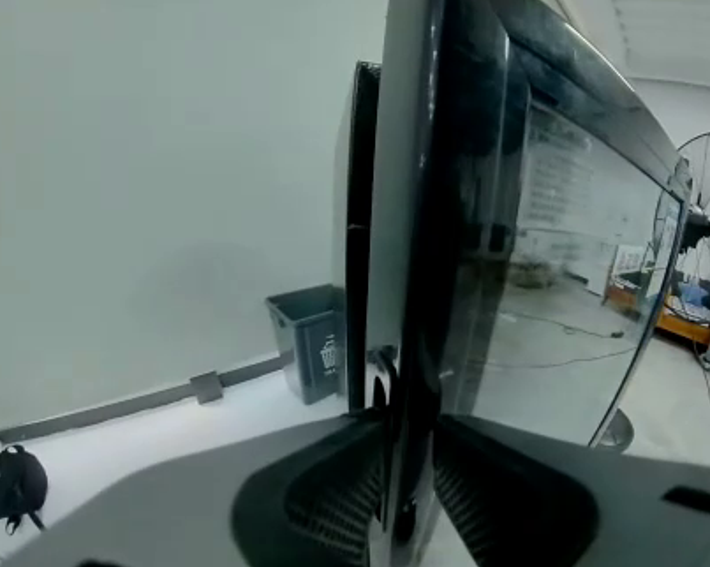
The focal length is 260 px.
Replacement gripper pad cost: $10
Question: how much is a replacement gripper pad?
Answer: $10

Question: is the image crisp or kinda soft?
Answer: It's fairly soft, with fine detail looking a bit blurry.

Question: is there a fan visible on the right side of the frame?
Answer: Yes, part of a fan is visible at the right edge.

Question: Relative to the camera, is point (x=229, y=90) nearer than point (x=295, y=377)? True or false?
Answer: true

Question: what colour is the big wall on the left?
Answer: It's a pale grey-green, close to off-white.

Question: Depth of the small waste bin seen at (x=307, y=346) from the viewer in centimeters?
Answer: approximately 63.1 centimetres

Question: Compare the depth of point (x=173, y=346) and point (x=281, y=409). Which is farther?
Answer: point (x=281, y=409)

